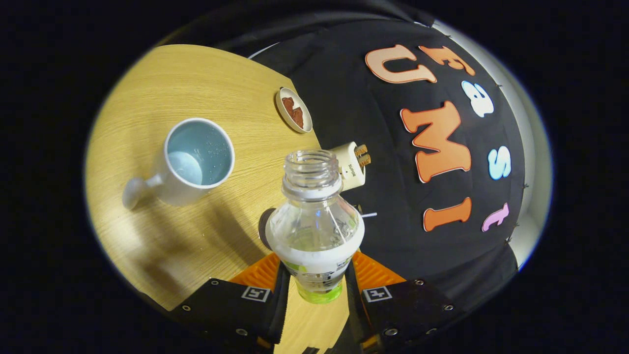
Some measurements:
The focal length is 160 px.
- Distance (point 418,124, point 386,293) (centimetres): 65.8
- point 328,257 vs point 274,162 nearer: point 328,257
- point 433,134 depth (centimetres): 49.6
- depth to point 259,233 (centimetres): 28.4
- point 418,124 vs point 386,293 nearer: point 386,293
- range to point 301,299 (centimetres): 28.7
